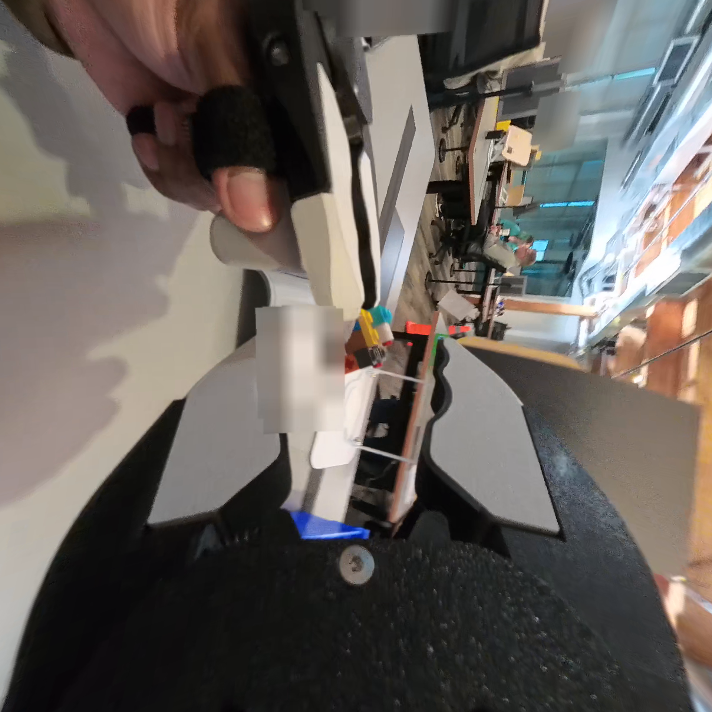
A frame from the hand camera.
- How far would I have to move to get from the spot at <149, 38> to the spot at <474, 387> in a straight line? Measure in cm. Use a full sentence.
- The distance of the spot at <149, 38> from the spot at <474, 387> is about 15.6 centimeters.
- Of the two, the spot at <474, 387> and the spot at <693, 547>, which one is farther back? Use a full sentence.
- Comparing the spot at <474, 387> with the spot at <693, 547>, the object at greater depth is the spot at <693, 547>.
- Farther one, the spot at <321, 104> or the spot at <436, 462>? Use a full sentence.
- Of the spot at <321, 104> and the spot at <436, 462>, the one with the larger depth is the spot at <321, 104>.
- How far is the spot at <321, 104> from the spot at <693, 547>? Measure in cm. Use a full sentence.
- The 3D distance between the spot at <321, 104> and the spot at <693, 547> comes to 487.5 centimeters.
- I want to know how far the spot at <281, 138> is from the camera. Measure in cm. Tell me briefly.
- The spot at <281, 138> is at a depth of 9.5 centimeters.
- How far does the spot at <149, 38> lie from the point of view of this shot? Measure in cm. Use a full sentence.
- From the viewpoint of this photo, the spot at <149, 38> is 9.8 centimeters away.
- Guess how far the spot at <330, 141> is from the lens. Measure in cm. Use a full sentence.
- In camera coordinates, the spot at <330, 141> has a depth of 9.8 centimeters.
